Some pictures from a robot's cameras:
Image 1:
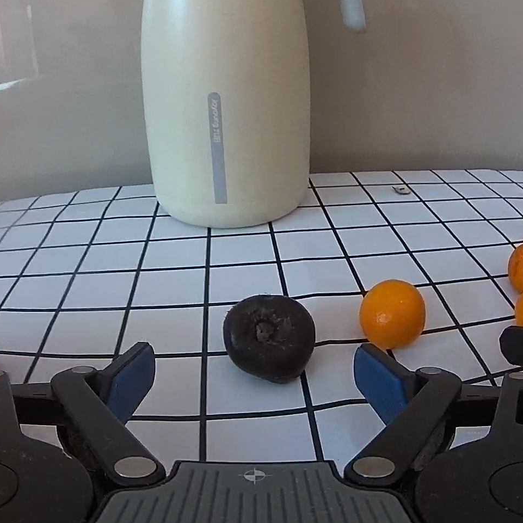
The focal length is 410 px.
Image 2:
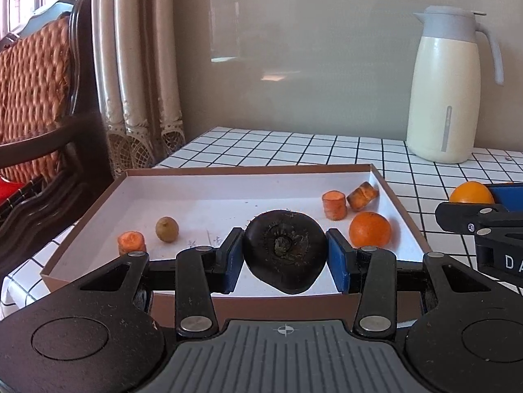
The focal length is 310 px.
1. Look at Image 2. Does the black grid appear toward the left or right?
right
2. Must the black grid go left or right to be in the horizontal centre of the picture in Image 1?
right
